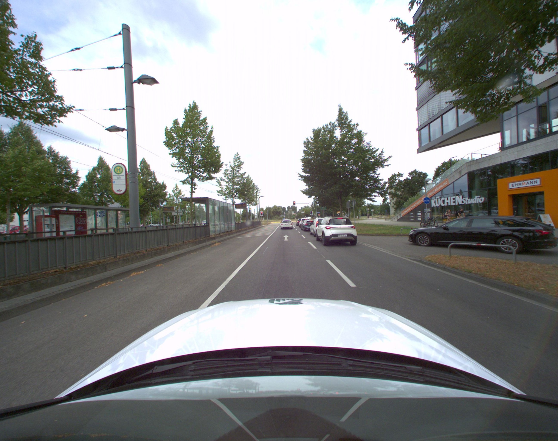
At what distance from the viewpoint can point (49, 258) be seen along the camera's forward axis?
182 inches

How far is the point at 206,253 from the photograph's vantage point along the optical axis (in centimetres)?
954

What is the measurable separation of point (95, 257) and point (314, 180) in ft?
66.9

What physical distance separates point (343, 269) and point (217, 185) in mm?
19415

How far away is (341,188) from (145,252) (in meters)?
17.7

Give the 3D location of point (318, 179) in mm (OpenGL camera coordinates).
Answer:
(3937, 4399, -23333)

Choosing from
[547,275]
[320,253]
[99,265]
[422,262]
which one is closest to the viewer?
[547,275]

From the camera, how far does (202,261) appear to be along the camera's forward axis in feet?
25.5

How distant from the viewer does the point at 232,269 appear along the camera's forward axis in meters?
6.33

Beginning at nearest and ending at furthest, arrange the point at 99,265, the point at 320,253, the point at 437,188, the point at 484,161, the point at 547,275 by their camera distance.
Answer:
the point at 547,275 → the point at 99,265 → the point at 320,253 → the point at 484,161 → the point at 437,188

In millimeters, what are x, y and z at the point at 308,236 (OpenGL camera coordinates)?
(2147, -1457, -17332)

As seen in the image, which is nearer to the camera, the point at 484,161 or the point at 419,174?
the point at 484,161

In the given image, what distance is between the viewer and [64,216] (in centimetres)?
1643

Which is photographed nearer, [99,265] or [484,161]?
[99,265]

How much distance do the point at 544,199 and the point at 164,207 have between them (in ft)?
126

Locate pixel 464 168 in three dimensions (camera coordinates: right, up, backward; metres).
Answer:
(19.12, 5.30, -21.99)

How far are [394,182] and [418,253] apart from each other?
78190 mm

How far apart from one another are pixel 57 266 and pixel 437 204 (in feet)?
108

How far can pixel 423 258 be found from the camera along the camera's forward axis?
275 inches

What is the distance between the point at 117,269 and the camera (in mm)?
6019

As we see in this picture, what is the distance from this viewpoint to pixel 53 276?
15.0 ft

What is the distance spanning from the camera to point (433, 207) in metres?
27.4

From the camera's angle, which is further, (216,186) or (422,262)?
(216,186)
